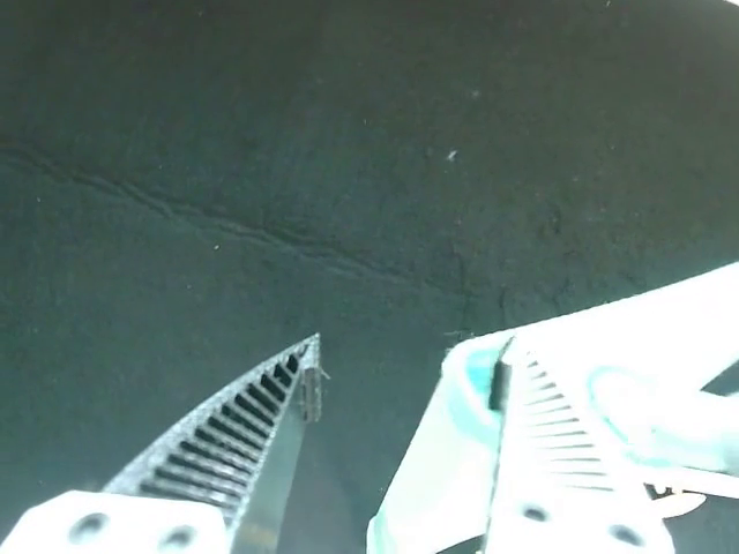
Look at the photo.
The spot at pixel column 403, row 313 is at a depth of 30.2 centimetres.
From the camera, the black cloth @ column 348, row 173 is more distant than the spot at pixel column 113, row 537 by 23.1 centimetres.
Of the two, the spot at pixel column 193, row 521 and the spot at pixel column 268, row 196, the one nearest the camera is the spot at pixel column 193, row 521.
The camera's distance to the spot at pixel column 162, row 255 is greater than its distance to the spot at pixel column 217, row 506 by 20.9 centimetres.
